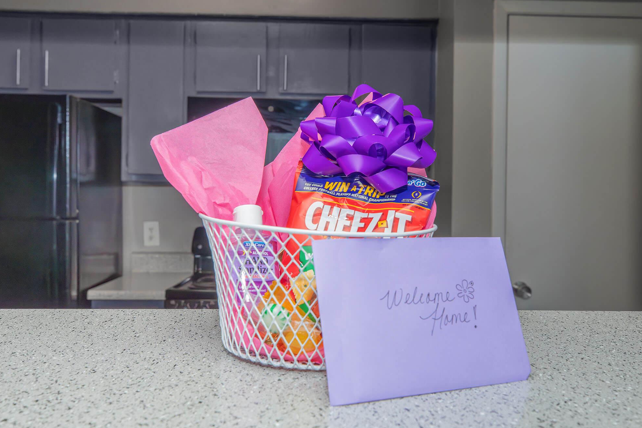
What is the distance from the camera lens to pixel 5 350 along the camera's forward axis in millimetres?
445

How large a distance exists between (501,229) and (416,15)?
1101 millimetres

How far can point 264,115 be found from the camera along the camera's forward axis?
2163mm

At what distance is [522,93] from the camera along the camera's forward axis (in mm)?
1997

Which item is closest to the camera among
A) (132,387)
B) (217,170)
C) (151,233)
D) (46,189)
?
(132,387)

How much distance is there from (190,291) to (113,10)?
1386 mm

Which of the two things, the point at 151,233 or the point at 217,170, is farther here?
the point at 151,233

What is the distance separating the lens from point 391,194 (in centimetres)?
40

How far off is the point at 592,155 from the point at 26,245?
244 cm

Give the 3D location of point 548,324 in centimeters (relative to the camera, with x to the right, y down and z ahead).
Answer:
(27, 13, 54)

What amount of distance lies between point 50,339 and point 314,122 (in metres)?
0.35

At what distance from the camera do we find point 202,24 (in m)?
2.21

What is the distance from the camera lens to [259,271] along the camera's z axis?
374 millimetres

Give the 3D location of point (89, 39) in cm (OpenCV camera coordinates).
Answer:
(-110, -83, 220)

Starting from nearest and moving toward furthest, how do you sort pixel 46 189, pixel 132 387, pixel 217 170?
pixel 132 387, pixel 217 170, pixel 46 189

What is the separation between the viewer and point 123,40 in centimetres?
221

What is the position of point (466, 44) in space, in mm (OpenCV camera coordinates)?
(635, -742, 1965)

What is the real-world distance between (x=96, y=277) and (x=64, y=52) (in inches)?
42.2

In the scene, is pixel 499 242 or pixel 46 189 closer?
pixel 499 242

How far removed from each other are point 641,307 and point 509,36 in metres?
1.36

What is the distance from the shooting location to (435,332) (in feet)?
1.15

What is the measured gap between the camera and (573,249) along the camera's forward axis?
6.63ft

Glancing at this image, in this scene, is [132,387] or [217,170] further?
[217,170]
